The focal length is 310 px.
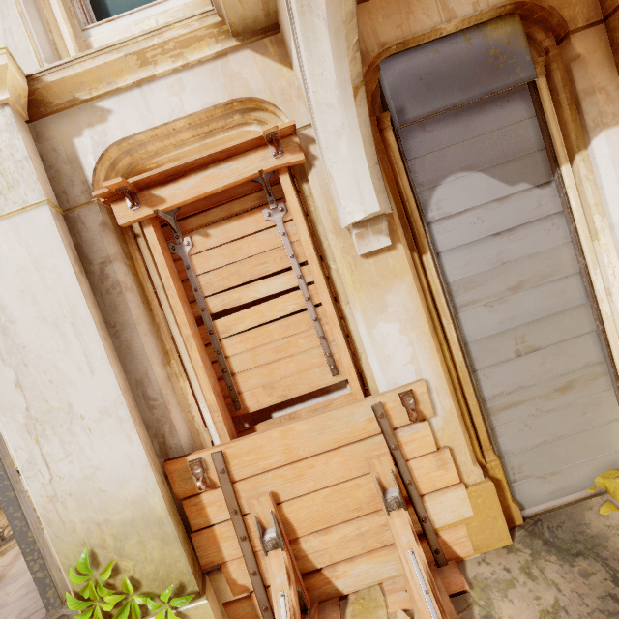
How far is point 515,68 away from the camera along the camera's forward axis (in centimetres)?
251

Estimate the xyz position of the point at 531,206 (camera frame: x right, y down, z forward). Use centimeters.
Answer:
(191, -89, 267)

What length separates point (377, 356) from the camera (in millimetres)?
2557

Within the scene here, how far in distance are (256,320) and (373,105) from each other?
6.78 ft

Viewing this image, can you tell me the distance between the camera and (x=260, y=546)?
8.56 feet

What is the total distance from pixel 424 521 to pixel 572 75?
3808 millimetres

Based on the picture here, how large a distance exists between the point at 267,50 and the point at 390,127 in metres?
1.12

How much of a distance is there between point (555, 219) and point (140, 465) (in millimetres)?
3959

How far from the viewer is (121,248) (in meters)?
2.59

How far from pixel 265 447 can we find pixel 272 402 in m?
0.37

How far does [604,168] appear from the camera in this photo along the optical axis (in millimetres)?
2496

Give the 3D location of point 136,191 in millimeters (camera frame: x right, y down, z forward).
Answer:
(-1359, -925, 2436)

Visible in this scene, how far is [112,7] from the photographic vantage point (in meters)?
2.79

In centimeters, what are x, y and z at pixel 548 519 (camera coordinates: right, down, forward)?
(211, 185, 272)

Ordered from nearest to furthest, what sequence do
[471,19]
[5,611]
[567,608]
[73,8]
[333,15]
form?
[333,15] < [567,608] < [471,19] < [73,8] < [5,611]

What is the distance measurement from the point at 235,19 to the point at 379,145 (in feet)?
4.46

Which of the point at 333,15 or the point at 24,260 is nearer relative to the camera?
the point at 333,15

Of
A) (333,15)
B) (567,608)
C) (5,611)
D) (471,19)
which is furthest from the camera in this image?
(5,611)

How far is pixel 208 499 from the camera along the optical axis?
258cm

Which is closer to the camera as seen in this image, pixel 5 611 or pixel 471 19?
pixel 471 19

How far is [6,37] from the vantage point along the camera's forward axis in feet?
7.79

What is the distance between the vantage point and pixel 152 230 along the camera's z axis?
8.23 ft

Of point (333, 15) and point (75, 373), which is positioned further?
point (75, 373)
